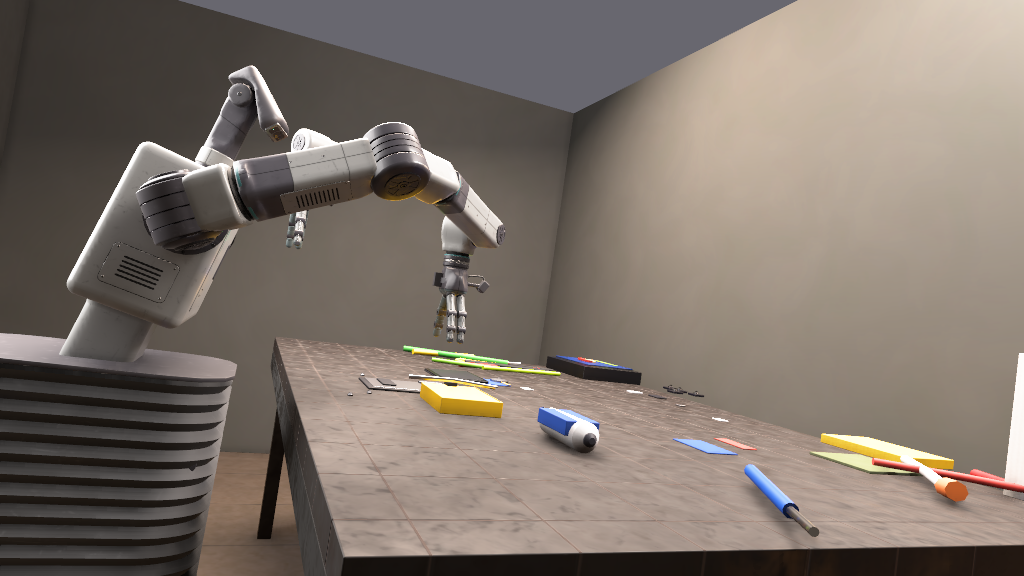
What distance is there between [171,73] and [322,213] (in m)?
1.06

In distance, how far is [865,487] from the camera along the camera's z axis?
1182 millimetres

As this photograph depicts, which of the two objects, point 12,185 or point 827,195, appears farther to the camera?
point 12,185

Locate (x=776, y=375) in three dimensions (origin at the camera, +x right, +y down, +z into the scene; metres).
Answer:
(0.984, 0.326, 2.326)

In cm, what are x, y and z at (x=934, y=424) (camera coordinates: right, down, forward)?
(120.2, 38.8, 177.7)

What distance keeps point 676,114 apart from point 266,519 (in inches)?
103.00

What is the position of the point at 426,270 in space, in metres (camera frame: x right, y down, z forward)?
(-0.534, -0.109, 3.899)

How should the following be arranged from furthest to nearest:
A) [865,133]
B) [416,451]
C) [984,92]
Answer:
[865,133] > [984,92] > [416,451]

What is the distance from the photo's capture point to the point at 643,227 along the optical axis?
10.767ft

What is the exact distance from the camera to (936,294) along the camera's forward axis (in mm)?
1825

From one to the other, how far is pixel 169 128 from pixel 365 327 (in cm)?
150.8

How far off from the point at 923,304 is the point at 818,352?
393 millimetres

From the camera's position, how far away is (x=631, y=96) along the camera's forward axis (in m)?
3.59

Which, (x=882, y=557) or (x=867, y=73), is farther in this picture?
(x=867, y=73)

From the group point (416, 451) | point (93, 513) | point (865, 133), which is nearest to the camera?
point (416, 451)

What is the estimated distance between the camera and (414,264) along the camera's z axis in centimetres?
387.0

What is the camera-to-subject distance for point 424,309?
390.0cm

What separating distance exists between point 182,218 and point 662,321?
95.48 inches

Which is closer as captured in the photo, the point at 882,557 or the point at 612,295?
the point at 882,557

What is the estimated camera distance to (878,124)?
6.838 feet

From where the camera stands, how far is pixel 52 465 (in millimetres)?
1013

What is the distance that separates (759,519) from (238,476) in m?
2.88

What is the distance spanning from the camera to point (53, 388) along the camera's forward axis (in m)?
1.01
